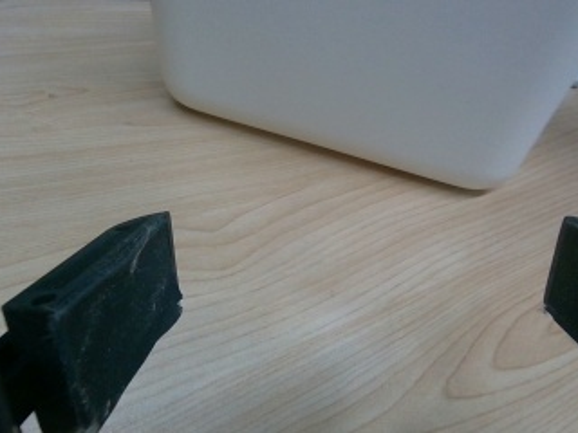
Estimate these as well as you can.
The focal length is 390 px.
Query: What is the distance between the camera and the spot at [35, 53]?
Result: 12.6 in.
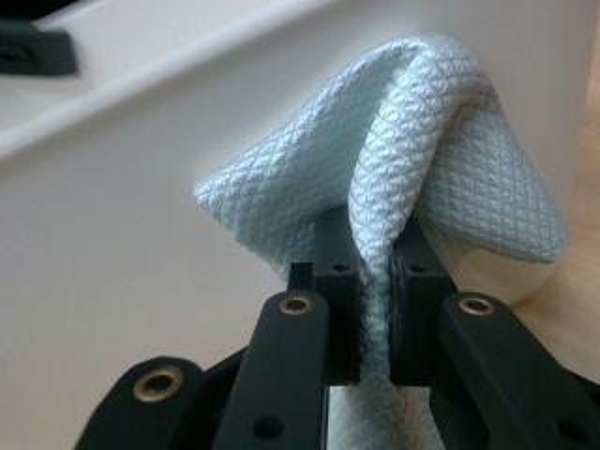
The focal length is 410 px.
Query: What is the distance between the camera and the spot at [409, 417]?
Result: 3.3 in.
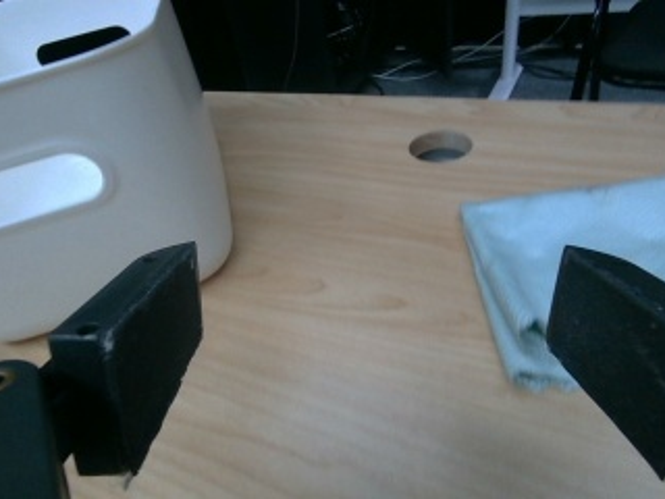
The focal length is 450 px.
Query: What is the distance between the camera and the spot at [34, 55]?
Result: 15.3 in.
